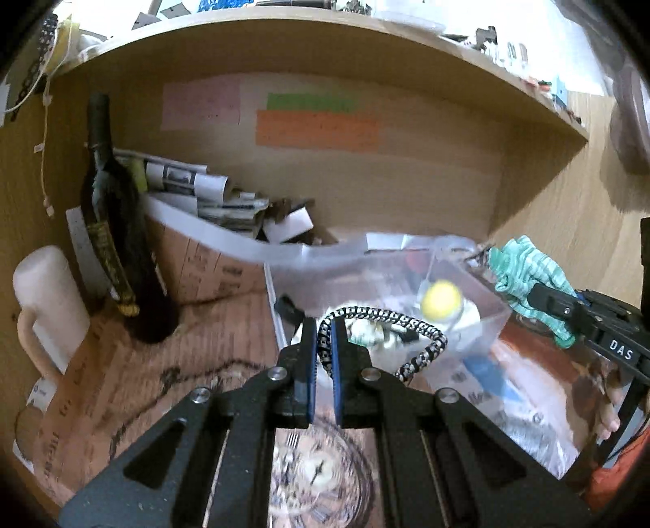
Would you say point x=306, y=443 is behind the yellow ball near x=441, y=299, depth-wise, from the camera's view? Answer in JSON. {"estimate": false}
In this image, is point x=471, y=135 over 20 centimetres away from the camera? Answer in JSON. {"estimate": true}
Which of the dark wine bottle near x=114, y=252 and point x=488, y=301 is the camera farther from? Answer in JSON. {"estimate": "point x=488, y=301"}
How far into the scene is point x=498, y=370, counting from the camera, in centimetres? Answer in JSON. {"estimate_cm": 23.4}
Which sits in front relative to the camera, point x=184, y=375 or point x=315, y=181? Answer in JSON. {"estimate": "point x=184, y=375"}
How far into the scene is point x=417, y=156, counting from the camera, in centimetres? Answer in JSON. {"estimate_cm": 41.0}
